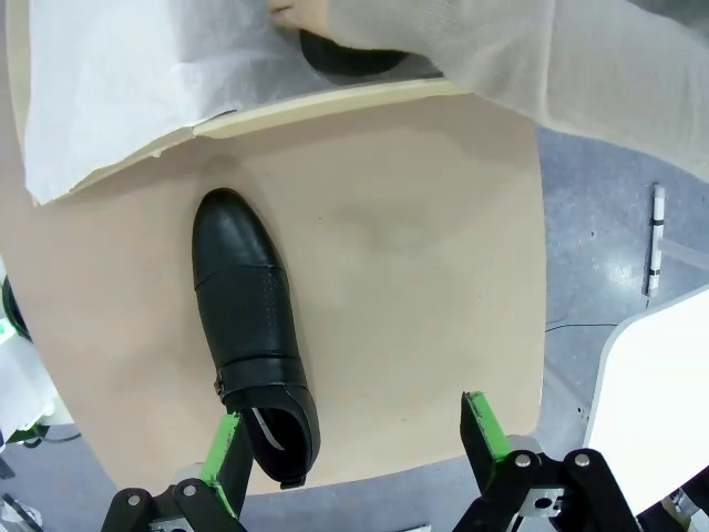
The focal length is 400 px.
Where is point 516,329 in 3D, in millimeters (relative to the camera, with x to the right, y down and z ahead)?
(171, 51, 379)

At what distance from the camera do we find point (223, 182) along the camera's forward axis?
0.350m

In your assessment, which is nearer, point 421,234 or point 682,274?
point 421,234

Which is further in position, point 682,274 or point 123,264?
point 682,274

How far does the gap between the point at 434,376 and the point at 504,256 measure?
143 millimetres

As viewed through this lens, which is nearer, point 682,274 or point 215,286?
point 215,286

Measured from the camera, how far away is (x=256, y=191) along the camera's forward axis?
35.1 cm

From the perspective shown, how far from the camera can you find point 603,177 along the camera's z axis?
44.60 inches

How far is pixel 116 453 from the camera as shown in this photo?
0.495 m

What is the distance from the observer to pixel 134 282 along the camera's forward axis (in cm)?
39.5

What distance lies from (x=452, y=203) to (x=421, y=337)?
13.4cm

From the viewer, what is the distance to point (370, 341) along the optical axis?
1.301 ft

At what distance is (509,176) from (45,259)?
512 mm

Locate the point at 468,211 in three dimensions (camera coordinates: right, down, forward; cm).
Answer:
(10.7, -6.0, 34.2)

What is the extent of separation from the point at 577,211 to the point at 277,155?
1.192 metres

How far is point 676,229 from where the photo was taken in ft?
3.765

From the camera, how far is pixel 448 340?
1.278 ft

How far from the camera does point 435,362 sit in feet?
1.313

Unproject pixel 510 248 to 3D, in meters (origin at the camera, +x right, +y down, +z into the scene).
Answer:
(0.151, -0.028, 0.351)

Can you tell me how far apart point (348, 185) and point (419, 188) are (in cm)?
6.1

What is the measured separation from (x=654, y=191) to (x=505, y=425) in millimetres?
1238
